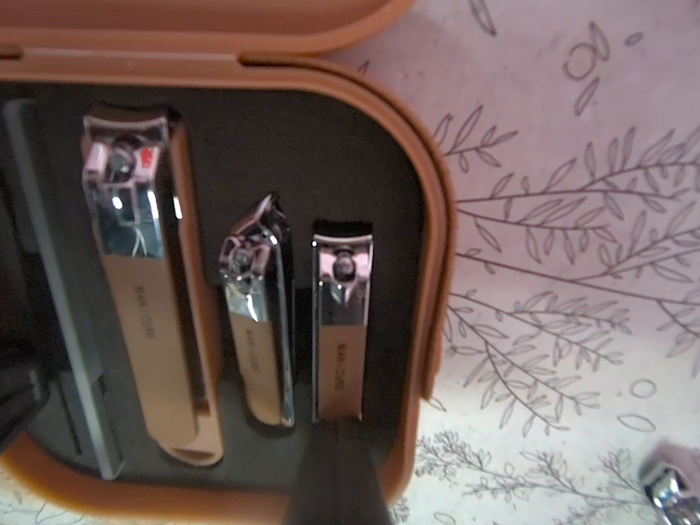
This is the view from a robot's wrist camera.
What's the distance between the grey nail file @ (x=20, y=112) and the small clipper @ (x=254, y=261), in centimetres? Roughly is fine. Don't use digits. five centimetres
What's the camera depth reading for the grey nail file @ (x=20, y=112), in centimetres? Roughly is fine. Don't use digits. seven centimetres
